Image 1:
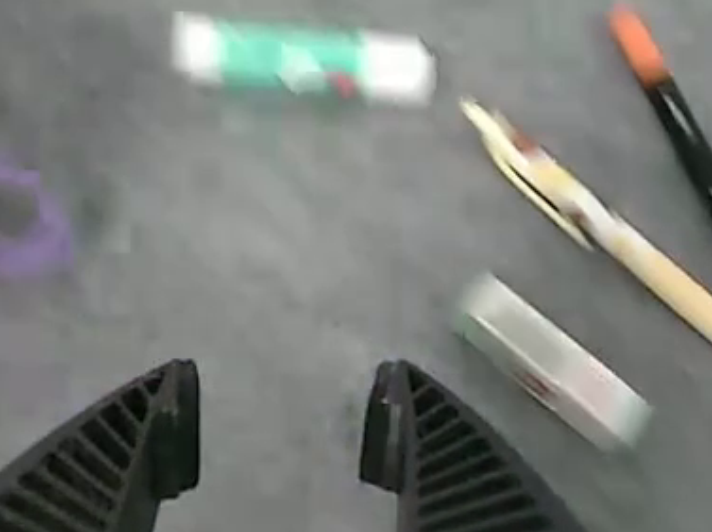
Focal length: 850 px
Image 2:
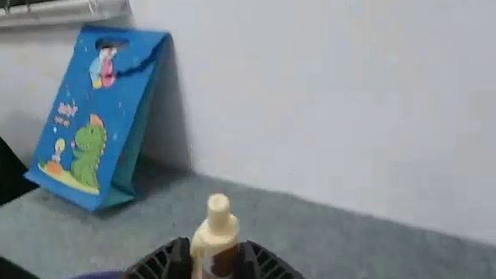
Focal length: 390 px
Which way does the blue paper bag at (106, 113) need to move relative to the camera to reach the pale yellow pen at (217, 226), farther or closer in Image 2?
closer

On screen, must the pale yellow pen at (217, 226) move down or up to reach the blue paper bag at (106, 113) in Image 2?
up

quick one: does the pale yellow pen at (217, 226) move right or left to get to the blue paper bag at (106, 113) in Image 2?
left

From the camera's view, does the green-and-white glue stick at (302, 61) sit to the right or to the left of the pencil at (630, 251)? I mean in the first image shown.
left

